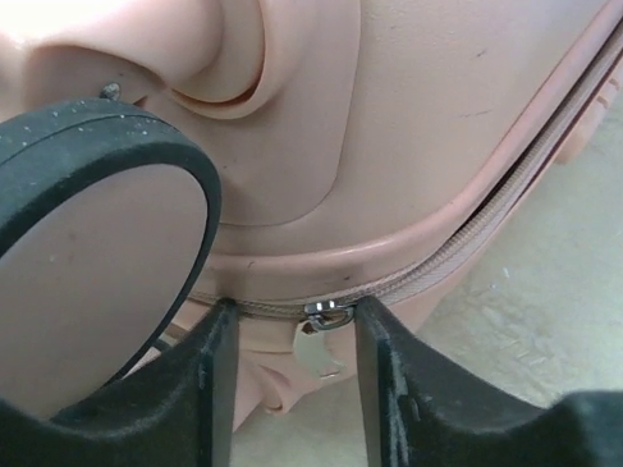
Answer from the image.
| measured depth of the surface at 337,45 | 9.5 cm |
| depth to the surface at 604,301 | 29.3 cm |
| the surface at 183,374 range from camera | 9.1 cm |
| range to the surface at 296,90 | 9.8 cm |
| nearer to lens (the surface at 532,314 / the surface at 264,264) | The surface at 264,264 |
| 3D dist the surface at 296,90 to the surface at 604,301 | 25.7 cm |
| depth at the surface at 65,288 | 7.5 cm |
